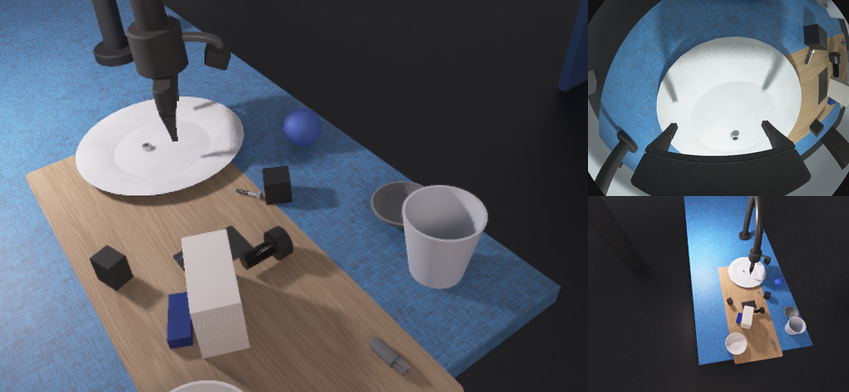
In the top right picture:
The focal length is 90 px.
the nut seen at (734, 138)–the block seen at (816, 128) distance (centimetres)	24.2
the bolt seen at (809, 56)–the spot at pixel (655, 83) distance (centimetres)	25.9
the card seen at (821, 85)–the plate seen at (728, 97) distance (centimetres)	23.1
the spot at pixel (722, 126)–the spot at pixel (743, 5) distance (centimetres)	18.3
